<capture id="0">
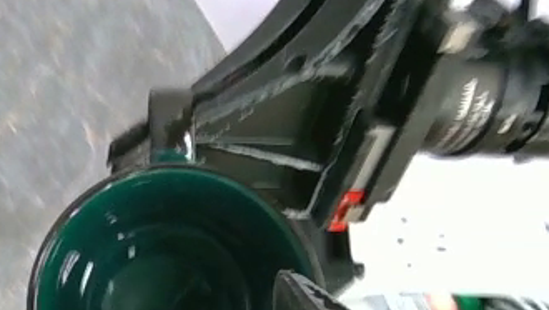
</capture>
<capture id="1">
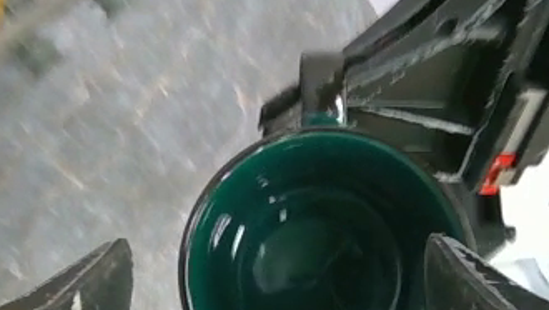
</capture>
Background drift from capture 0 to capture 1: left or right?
right
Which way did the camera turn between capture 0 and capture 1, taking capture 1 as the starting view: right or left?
right
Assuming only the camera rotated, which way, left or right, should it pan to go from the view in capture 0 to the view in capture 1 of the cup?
left
